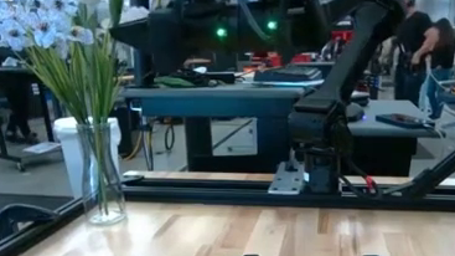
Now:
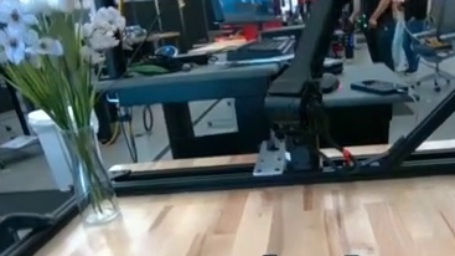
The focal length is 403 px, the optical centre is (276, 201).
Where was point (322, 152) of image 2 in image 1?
[343, 177]
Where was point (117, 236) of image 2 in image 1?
[119, 239]
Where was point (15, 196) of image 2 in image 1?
[30, 199]
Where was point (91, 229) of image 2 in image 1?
[93, 229]
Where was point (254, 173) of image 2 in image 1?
[270, 190]
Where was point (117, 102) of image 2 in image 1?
[139, 111]
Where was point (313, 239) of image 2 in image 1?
out of view
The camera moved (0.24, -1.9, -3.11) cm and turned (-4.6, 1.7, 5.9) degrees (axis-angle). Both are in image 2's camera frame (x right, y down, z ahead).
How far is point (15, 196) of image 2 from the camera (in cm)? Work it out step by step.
Same point in image 1: (30, 199)
Lens distortion: small
Without the rotation = (30, 199) rotated by (4.6, -1.7, -5.9) degrees = (12, 193)
Parallax in x = 12 - 15 = -3 px, too small to triangulate
Depth ~ 302.8 cm
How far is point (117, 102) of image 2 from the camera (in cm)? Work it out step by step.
Same point in image 1: (139, 111)
Lens distortion: small
Without the rotation = (139, 111) rotated by (4.6, -1.7, -5.9) degrees = (112, 91)
Parallax in y = 91 - 102 = -11 px
Pixels from centre = 91 - 201 = -110 px
Depth = (focal length * move down - pixels from centre * move ahead) / parallax = (403 * (-1.9) - (-110) * (-3.11)) / (-11) = (-765.7 - 342.1) / (-11) = -1107.8 / (-11) = 100.7 cm
